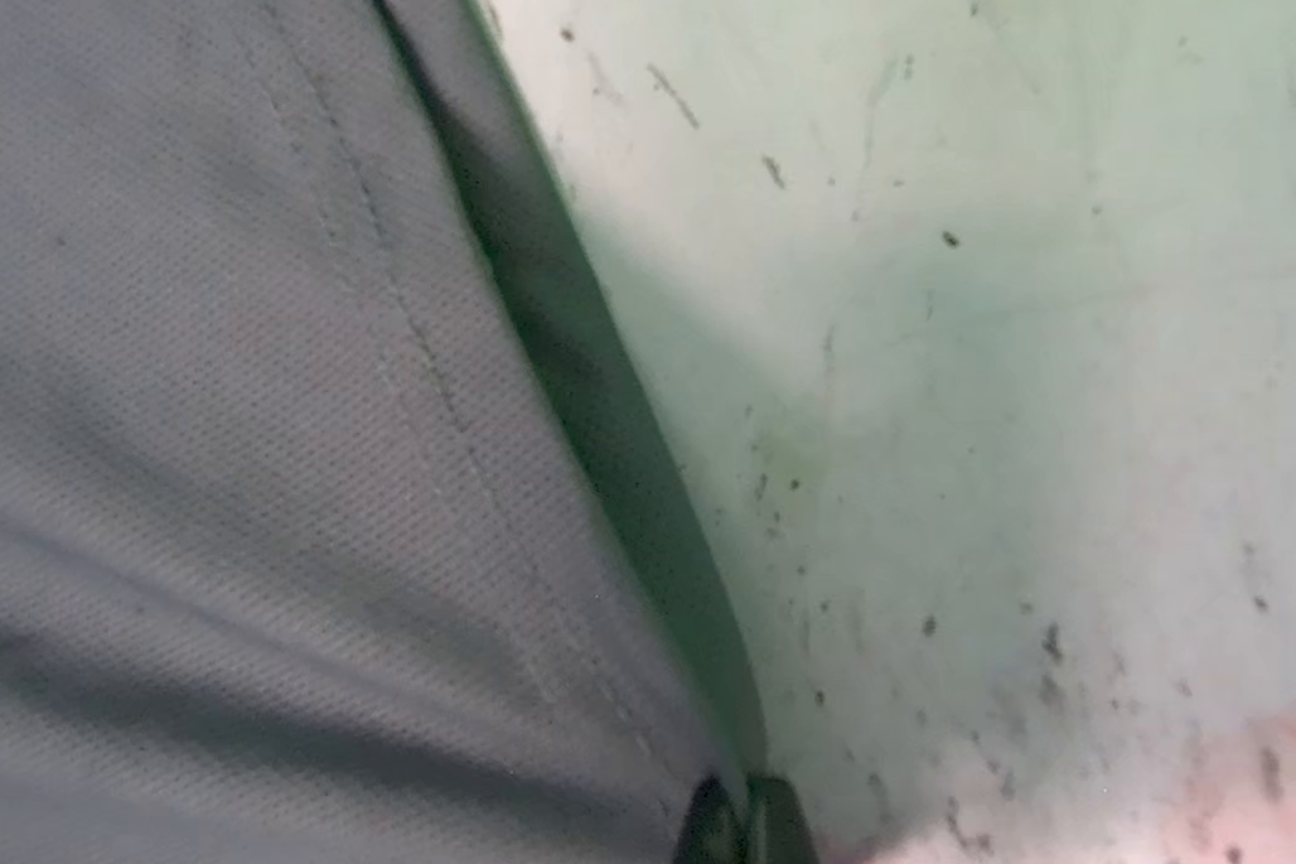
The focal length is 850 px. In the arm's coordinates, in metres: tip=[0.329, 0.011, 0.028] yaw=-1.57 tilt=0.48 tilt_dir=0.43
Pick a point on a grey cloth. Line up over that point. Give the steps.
Grey cloth: at (96, 683)
Going straight down, the gripper lands at: (747, 756)
Gap right in the image ≈ -0.090 m
Gap up in the image ≈ 0.005 m
Image right, in the arm's axes = (cos(yaw), sin(yaw)) = (cos(-1.57), sin(-1.57)) = (0.001, -1.000)
Image up, in the arm's axes = (-sin(yaw), cos(yaw)) = (1.000, 0.001)
Move = gap right × image right + gap up × image up = -0.090 × (0.001, -1.000) + 0.005 × (1.000, 0.001) = (0.005, 0.090) m
Target = tip + move = (0.329, 0.011) + (0.005, 0.090) = (0.334, 0.101) m
Length of the move = √(0.005² + 0.090²) = 0.090 m
Lined up before the move (within 0.02 m)? 0.090 ≥ 0.02, so no
